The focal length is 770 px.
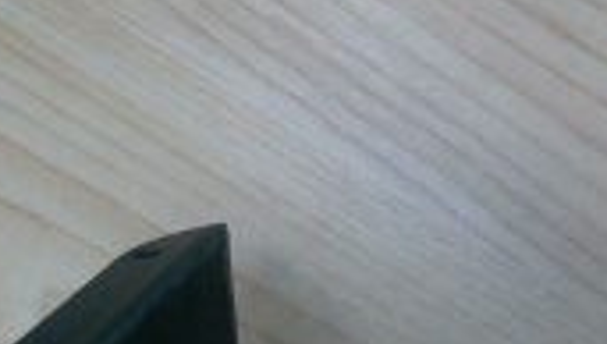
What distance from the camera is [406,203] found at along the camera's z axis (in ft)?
0.38

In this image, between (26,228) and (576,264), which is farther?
(26,228)

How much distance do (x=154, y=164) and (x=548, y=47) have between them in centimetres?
6.6

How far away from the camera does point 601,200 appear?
0.11 meters

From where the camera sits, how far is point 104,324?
0.07 m

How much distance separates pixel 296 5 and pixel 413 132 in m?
0.03

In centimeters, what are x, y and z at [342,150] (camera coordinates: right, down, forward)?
(0.7, -0.3, 12.3)

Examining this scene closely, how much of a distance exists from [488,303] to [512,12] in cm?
5.3

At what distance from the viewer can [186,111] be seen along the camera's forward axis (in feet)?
0.43

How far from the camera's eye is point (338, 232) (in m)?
0.12

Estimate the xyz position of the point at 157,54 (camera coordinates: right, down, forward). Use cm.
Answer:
(-2.3, -1.9, 13.9)

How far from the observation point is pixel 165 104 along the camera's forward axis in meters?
0.13

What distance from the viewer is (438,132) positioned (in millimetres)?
121

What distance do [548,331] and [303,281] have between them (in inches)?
1.41

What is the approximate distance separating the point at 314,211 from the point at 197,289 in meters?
0.04

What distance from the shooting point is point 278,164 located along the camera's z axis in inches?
4.87

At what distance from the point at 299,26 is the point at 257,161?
0.03m

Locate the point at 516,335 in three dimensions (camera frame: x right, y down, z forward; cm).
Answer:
(2.9, 2.2, 10.2)

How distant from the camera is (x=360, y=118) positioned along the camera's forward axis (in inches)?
4.92

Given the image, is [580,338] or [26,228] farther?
[26,228]
